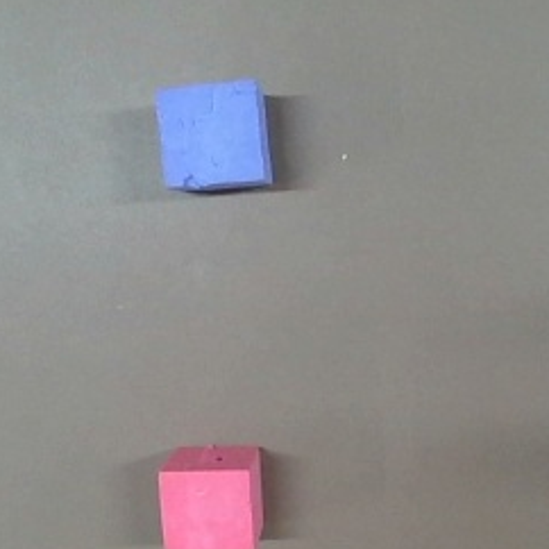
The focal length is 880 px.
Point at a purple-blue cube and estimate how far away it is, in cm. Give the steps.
Position in the image: (214, 123)
Edge pixels: (208, 85), (219, 189)
Apparent size = sqrt((219 - 208)**2 + (189 - 85)**2) = 105 px
Actual size ~ 6.1 cm
Depth = focal length * actual size / apparent size = 880 * 6.1 / 105 = 51.1 cm
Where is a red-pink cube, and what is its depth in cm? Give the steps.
Position in the image: (209, 486)
Edge pixels: (162, 501), (262, 501)
Apparent size = 262 - 162 = 100 px
Actual size ~ 6.5 cm
Depth = focal length * actual size / apparent size = 880 * 6.5 / 100 = 57.2 cm
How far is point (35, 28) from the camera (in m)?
0.574
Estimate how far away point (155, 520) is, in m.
0.642
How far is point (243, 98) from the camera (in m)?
0.522
